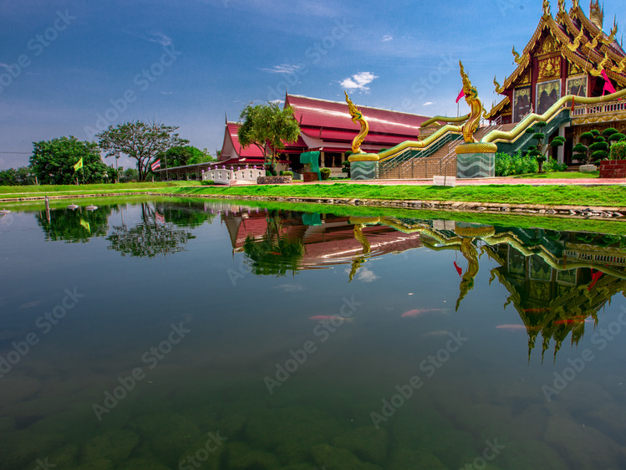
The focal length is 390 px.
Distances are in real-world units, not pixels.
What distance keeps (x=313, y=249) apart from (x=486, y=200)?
25.5ft

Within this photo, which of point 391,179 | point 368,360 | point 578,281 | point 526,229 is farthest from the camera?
point 391,179

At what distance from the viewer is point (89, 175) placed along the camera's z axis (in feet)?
167

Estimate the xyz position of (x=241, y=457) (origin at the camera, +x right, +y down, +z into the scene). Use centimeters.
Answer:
(-36, 113, 205)

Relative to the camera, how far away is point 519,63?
23.9 metres

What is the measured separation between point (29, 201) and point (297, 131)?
64.3 feet

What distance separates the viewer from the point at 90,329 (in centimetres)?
385

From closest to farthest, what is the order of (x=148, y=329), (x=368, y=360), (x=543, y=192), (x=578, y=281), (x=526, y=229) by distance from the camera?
(x=368, y=360)
(x=148, y=329)
(x=578, y=281)
(x=526, y=229)
(x=543, y=192)

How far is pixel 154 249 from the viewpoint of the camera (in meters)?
8.06

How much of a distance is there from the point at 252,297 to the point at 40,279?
134 inches

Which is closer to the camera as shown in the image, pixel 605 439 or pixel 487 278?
pixel 605 439

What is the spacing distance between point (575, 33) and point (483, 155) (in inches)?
485

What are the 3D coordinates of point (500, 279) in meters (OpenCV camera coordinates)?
(2.32, 0.55, 4.65)

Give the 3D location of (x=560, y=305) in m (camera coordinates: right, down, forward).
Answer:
(2.45, 0.70, 3.66)

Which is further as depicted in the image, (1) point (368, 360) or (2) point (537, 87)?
(2) point (537, 87)

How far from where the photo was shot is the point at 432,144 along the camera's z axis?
24.2 m

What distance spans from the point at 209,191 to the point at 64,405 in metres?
28.9

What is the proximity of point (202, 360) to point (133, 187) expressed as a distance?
146ft

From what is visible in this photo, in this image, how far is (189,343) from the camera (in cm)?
339

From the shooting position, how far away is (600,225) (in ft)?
28.1

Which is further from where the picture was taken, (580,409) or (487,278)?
(487,278)

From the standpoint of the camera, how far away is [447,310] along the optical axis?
12.4ft

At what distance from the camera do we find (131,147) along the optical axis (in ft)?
177
